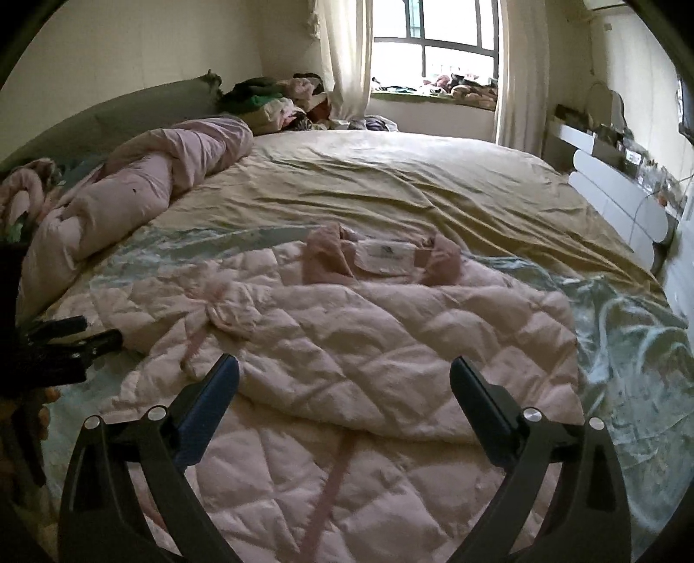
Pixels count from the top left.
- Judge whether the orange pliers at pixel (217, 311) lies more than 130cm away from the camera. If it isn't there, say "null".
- null
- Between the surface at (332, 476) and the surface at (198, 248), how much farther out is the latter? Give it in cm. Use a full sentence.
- The camera's distance to the surface at (198, 248) is greater than its distance to the surface at (332, 476) by 33.2cm.
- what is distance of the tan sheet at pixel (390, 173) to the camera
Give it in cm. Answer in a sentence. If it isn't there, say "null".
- The distance from the camera to the tan sheet at pixel (390, 173) comes out to 72.7cm.
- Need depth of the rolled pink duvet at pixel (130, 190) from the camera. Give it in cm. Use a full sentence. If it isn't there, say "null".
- Judging by eye, the rolled pink duvet at pixel (130, 190) is 57.4cm from the camera.
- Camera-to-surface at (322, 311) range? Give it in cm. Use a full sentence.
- In this image, the depth of the surface at (322, 311) is roughly 28.7cm.
